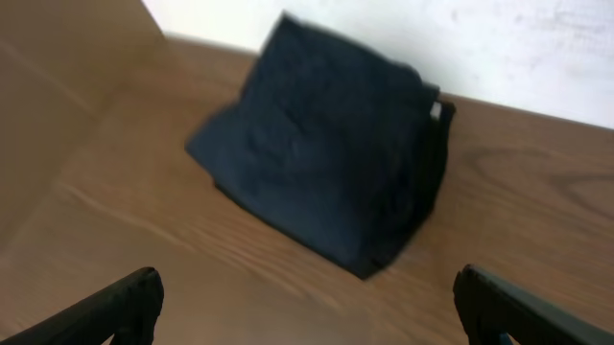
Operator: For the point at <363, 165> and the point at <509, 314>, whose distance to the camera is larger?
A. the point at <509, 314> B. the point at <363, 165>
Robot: B. the point at <363, 165>
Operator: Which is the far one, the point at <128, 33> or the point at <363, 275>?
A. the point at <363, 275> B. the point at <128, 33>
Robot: B. the point at <128, 33>
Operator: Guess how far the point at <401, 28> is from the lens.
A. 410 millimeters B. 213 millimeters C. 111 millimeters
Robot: A. 410 millimeters
